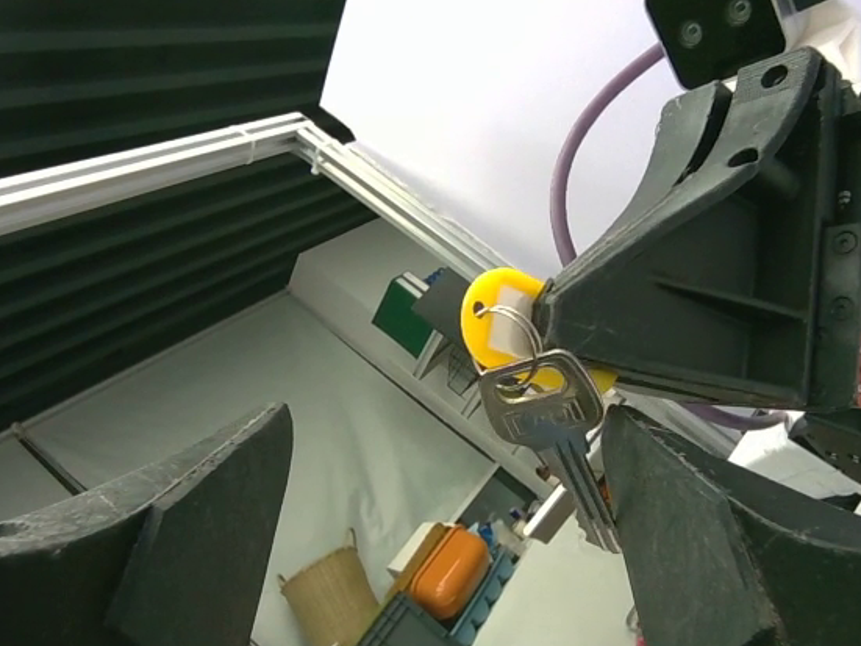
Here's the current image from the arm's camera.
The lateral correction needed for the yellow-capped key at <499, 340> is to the right.
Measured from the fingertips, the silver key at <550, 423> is 0.03 m away.
